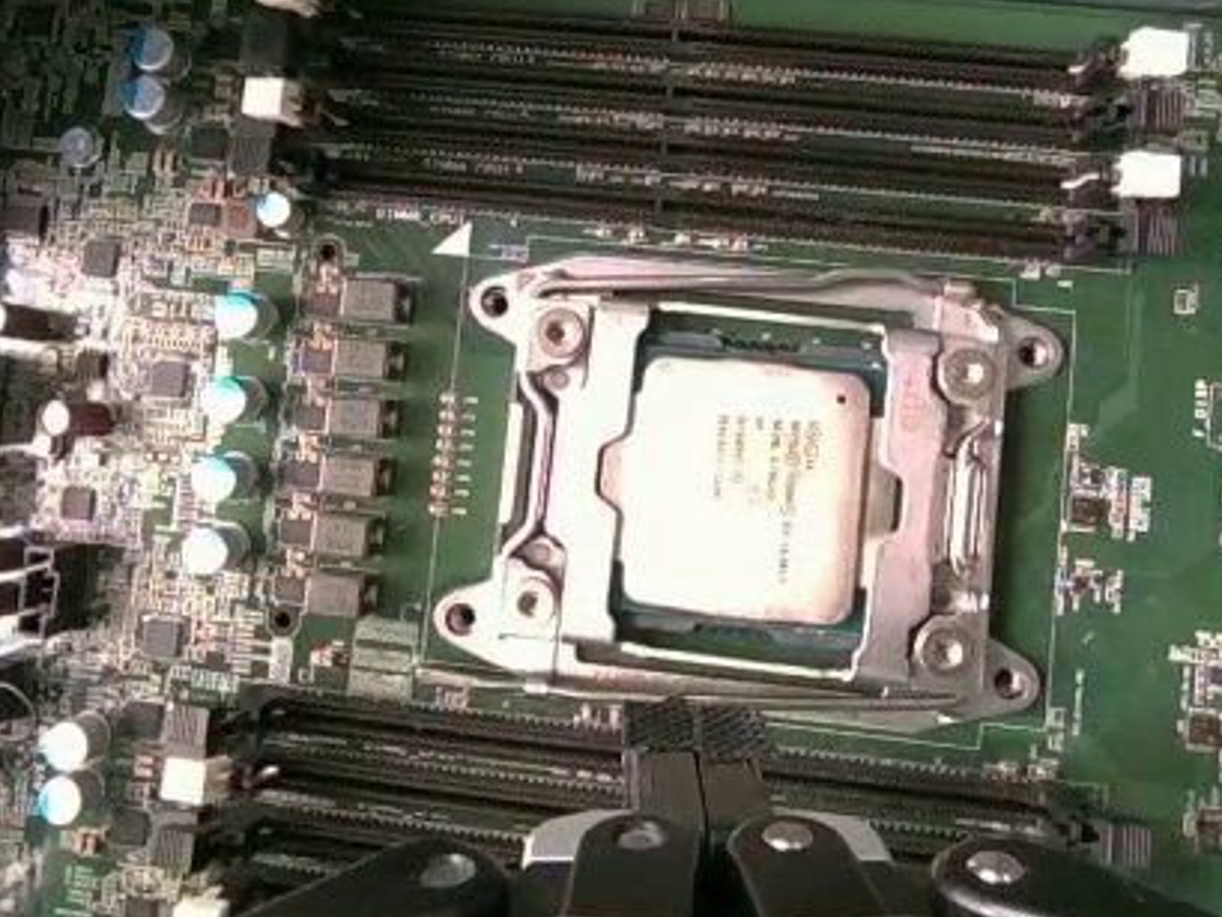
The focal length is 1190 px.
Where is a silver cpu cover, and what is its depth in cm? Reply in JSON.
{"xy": [745, 491], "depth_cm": 19.8}
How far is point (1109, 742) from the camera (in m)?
0.197
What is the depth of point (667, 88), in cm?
21.1
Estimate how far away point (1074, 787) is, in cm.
19.5
